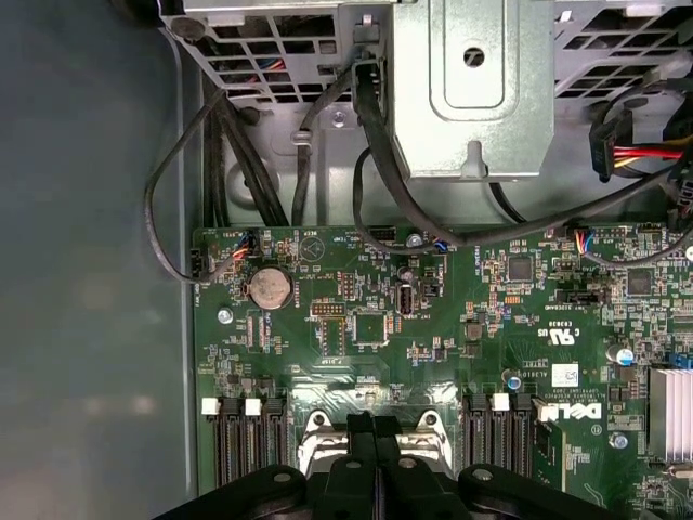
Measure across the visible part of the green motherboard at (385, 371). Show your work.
Actual span: about 22.6 cm
Edge pixels: (197, 371), (650, 373)
Apparent span = sqrt((650 - 197)^2 + (373 - 371)^2) = 453 px
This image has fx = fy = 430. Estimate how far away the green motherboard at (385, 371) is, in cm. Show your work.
Distance from the camera = focal length * actual span / apparent span = 430 * 22.6 / 453 = 21.5 cm
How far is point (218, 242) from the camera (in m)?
0.214
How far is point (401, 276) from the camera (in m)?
0.201
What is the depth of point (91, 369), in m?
0.139
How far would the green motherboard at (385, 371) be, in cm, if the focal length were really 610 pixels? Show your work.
Distance from the camera = focal length * actual span / apparent span = 610 * 22.6 / 453 = 30.4 cm
